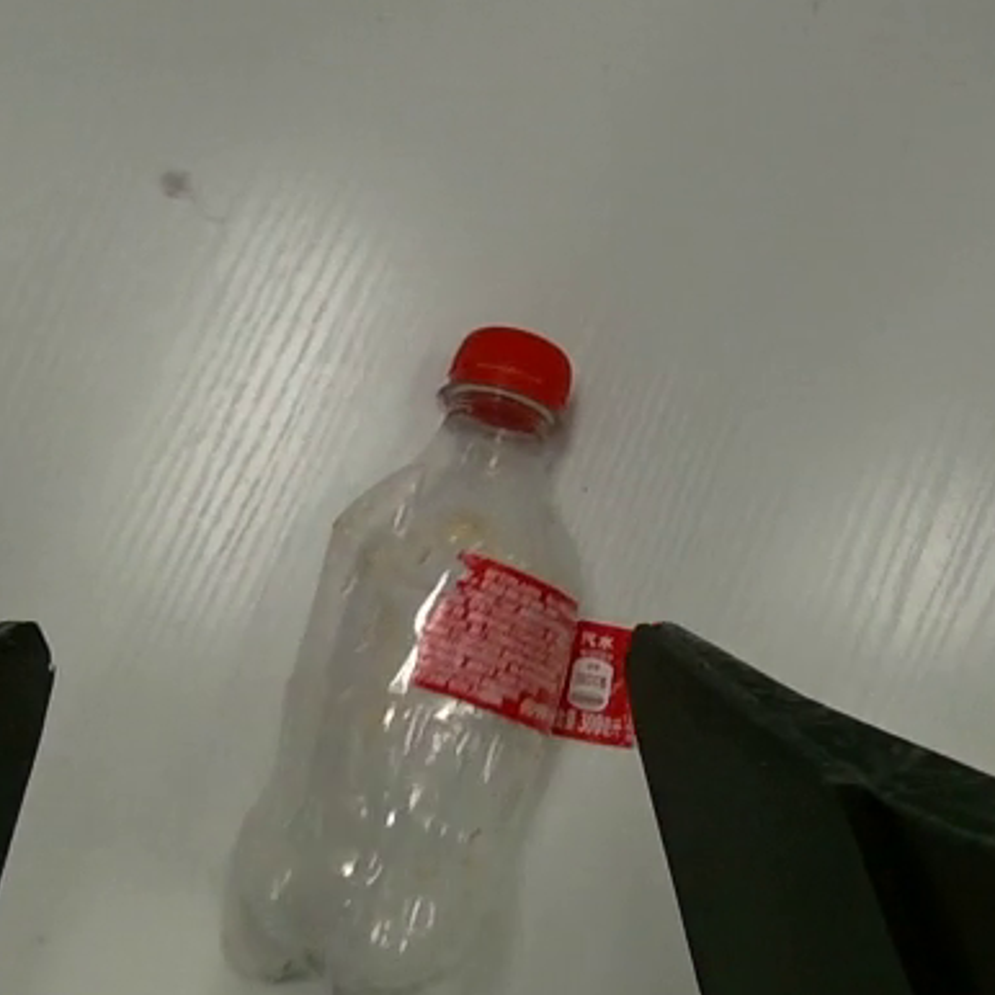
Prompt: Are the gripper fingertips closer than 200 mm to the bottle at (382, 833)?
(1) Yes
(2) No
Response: 1

